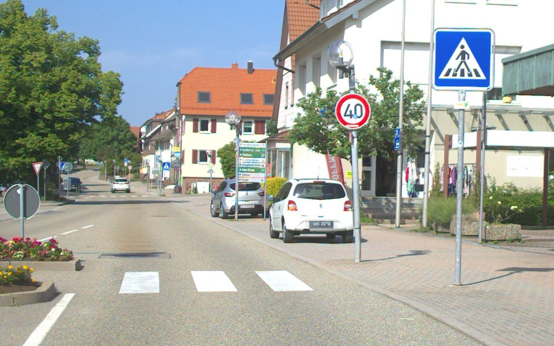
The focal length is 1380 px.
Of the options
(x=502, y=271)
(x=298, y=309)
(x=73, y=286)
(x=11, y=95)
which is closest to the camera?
(x=298, y=309)

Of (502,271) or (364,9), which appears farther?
(364,9)

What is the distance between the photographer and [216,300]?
54.8ft

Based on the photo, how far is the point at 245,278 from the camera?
66.5 feet

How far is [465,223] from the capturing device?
34.3m

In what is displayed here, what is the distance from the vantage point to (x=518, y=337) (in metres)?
12.6

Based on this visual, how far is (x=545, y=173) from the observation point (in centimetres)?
4746

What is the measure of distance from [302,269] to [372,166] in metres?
24.8

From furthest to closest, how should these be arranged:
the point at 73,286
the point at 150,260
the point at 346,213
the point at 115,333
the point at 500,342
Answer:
the point at 346,213
the point at 150,260
the point at 73,286
the point at 115,333
the point at 500,342

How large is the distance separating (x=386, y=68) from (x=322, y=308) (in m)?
31.7

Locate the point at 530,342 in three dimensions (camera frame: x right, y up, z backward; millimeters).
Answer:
(2254, -1507, -12245)

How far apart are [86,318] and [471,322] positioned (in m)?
4.05

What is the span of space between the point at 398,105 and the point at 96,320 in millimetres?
28250

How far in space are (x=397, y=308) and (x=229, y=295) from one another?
8.47ft

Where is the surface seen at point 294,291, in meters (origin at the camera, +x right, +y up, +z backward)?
(0.23, -1.54, -17.96)

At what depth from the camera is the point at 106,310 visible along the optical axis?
1551 centimetres

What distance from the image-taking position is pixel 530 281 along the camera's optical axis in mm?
19198

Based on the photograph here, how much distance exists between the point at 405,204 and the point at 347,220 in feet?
52.2

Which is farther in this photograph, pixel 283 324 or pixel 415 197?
pixel 415 197

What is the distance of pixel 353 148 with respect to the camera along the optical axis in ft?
135

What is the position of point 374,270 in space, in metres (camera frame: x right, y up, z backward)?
(1.56, -1.54, -22.01)

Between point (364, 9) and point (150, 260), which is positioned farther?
point (364, 9)

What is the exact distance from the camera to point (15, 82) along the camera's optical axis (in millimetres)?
79491
